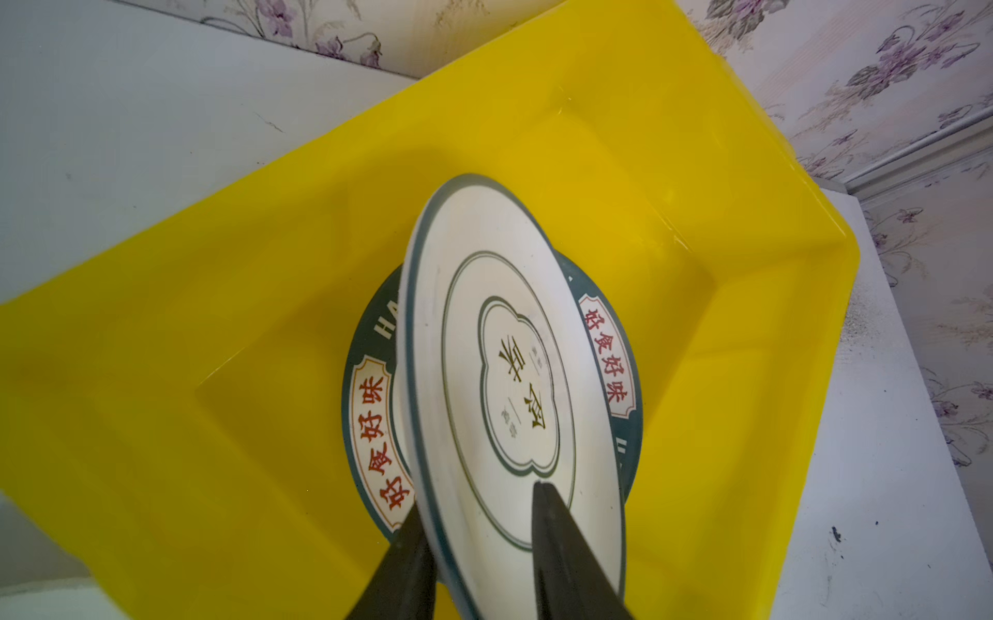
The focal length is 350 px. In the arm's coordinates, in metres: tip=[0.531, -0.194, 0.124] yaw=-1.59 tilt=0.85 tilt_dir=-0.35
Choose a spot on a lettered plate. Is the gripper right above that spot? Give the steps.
Lettered plate: at (371, 414)
Going straight down, the gripper lands at: (418, 470)
Offset right in the image ≈ -0.027 m
Offset up in the image ≈ 0.025 m
Image right, in the arm's axes = (cos(yaw), sin(yaw)) = (cos(-1.59), sin(-1.59)) = (-0.019, -1.000)
Image up, in the arm's axes = (-sin(yaw), cos(yaw)) = (1.000, -0.019)
Move = offset right · image right + offset up · image up = -0.027 · (-0.019, -1.000) + 0.025 · (1.000, -0.019) = (0.026, 0.027) m
New position = tip + move = (0.531, -0.194) + (0.026, 0.027) = (0.557, -0.167) m
Distance to move = √(0.026² + 0.027²) = 0.037 m
Lined up (within 0.02 m)? 0.037 ≥ 0.02, so no
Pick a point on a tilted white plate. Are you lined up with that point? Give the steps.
Tilted white plate: at (505, 344)
Going straight down, the gripper lands at: (418, 470)
Offset right in the image ≈ 0.019 m
Offset up in the image ≈ 0.049 m
Image right, in the arm's axes = (cos(yaw), sin(yaw)) = (cos(-1.59), sin(-1.59)) = (-0.019, -1.000)
Image up, in the arm's axes = (-sin(yaw), cos(yaw)) = (1.000, -0.019)
Move = offset right · image right + offset up · image up = 0.019 · (-0.019, -1.000) + 0.049 · (1.000, -0.019) = (0.049, -0.020) m
New position = tip + move = (0.531, -0.194) + (0.049, -0.020) = (0.580, -0.214) m
Distance to move = √(0.049² + (-0.020)²) = 0.053 m
Lined up (within 0.02 m)? 0.053 ≥ 0.02, so no
